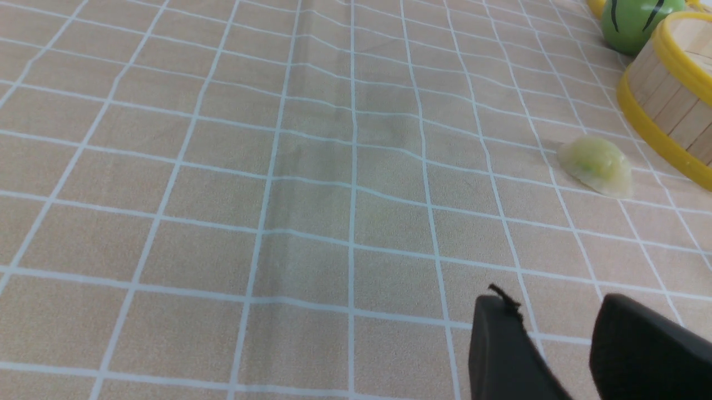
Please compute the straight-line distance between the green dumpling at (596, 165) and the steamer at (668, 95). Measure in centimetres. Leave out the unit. 11.7
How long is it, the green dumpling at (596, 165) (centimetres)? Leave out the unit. 5.5
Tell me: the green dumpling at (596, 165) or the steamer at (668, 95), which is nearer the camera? green dumpling
